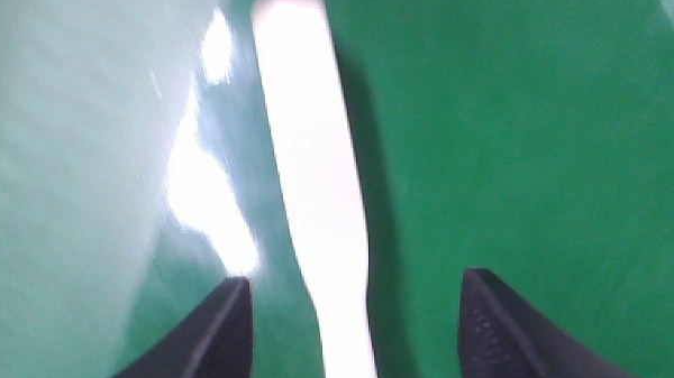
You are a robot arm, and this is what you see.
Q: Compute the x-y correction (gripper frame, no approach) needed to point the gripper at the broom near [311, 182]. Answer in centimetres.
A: 1.8 centimetres to the left, 2.9 centimetres down.
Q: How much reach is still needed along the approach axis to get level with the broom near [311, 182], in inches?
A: 5.8 inches.
